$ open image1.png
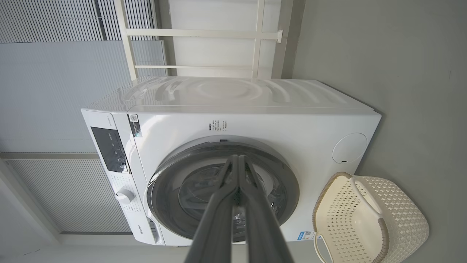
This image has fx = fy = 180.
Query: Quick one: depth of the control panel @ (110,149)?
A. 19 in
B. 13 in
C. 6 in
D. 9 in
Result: A
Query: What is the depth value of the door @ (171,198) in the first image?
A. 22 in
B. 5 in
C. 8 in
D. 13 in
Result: A
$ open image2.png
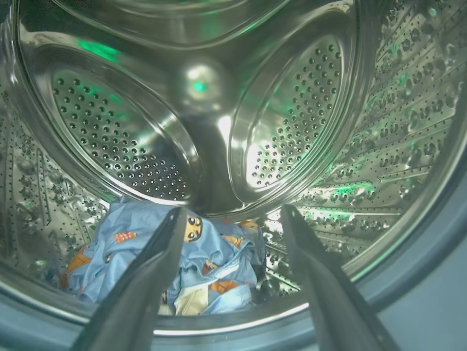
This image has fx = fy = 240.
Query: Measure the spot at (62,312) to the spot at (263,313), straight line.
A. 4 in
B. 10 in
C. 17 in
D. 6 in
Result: D
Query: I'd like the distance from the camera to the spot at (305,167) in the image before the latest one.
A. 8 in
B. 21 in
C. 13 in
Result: B
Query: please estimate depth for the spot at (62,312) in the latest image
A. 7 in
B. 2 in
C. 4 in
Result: A
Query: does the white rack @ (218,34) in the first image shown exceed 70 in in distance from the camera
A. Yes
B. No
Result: B
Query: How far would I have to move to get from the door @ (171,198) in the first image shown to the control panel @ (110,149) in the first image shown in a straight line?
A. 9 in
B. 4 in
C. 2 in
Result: A
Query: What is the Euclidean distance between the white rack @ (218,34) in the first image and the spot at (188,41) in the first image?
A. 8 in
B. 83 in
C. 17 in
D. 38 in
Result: A
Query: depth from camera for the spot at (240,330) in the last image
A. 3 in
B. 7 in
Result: B
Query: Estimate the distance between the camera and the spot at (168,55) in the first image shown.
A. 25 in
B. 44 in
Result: B
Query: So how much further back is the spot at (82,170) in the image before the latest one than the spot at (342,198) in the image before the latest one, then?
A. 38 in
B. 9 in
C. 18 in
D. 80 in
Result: A
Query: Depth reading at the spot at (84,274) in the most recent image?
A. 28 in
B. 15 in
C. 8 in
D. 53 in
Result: C
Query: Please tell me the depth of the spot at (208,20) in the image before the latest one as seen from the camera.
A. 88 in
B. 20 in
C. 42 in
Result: C
